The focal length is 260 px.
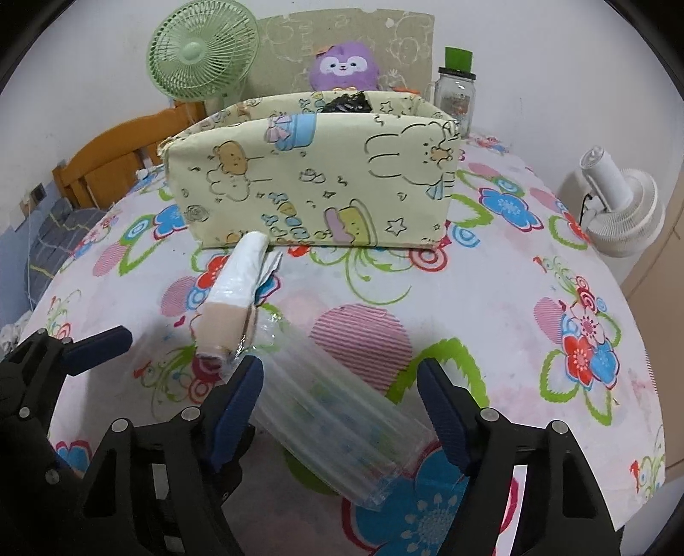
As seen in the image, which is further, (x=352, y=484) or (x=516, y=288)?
(x=516, y=288)

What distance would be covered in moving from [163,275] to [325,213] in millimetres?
146

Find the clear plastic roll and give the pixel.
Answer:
[334, 427]

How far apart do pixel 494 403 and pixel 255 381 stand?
11.9 cm

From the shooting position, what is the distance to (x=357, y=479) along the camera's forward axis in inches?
3.80

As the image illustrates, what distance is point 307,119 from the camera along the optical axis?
11.8 centimetres

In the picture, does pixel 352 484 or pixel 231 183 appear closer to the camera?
pixel 352 484

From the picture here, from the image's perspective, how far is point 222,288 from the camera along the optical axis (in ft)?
0.50

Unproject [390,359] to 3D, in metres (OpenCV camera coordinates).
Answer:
(0.027, 0.035, 0.136)

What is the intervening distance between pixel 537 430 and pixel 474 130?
637 mm

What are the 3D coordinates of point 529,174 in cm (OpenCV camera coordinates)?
(30.6, -19.1, 31.2)

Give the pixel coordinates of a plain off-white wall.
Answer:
(534, 64)

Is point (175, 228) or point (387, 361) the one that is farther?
point (175, 228)

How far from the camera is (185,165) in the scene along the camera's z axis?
0.14 meters

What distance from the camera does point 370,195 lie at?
0.15 metres

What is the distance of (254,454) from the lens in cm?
10.4

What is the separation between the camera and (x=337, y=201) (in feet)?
0.51

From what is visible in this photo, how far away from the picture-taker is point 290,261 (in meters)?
0.19

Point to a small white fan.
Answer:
(619,205)

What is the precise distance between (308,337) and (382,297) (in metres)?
0.05

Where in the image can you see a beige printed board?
[354, 34]
